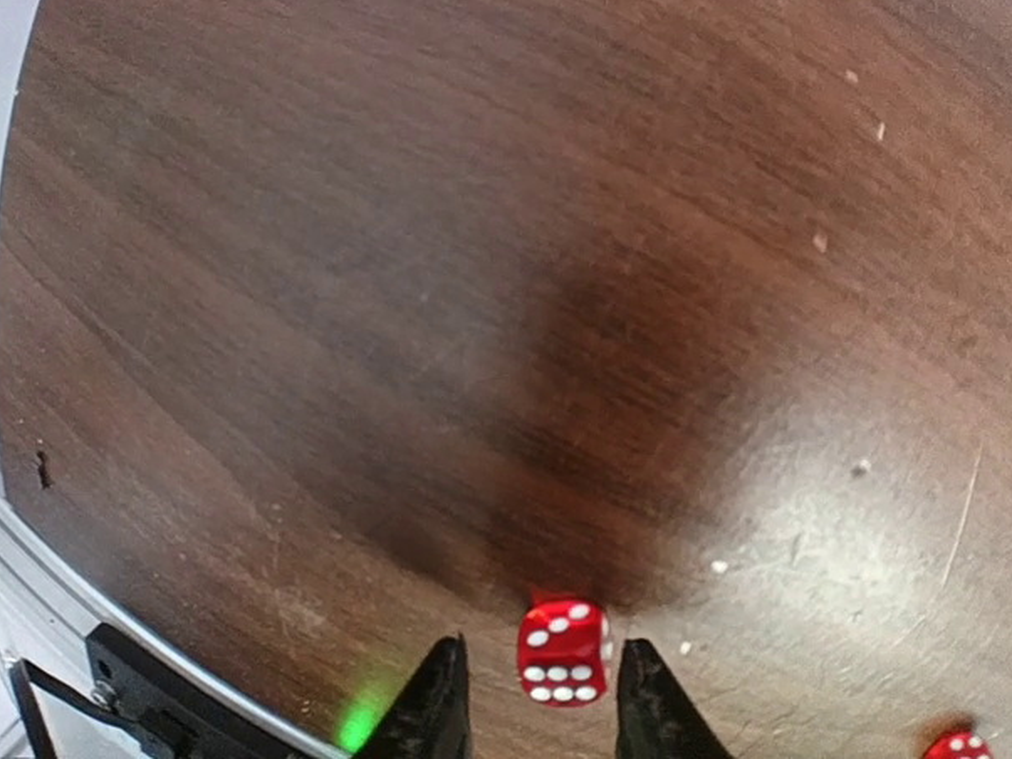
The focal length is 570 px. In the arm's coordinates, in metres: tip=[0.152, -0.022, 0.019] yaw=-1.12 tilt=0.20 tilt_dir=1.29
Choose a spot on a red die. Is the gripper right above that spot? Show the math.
Red die: pixel (564, 650)
Going straight down, the gripper lands at: (546, 643)
Gap right in the picture ≈ 0.004 m
Gap up in the picture ≈ -0.001 m
Picture right, in the arm's axes = (cos(yaw), sin(yaw)) = (cos(-1.12), sin(-1.12)) = (0.436, -0.900)
Picture up, in the arm's axes = (-sin(yaw), cos(yaw)) = (0.900, 0.436)
Move = gap right × picture right + gap up × picture up = 0.004 × (0.436, -0.900) + (-0.001) × (0.900, 0.436) = (0.001, -0.004) m
Goal = tip + move = (0.152, -0.022) + (0.001, -0.004) = (0.153, -0.026) m
Distance to move = √(0.001² + (-0.004)²) = 0.004 m
Lined up (within 0.02 m)? 0.004 < 0.02, so yes
